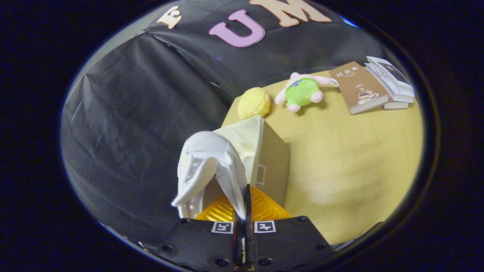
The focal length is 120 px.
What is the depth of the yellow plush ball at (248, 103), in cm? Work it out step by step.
Actual size ~ 14.7 cm
Edges: (236, 106), (270, 100)
Size in pixels = sqrt((270 - 236)**2 + (106 - 100)**2) = 35 px
Depth = focal length * actual size / size in pixels = 120 * 14.7 / 35 = 50.4 cm
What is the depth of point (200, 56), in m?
0.665
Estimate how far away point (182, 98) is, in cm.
74.1
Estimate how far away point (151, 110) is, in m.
0.604
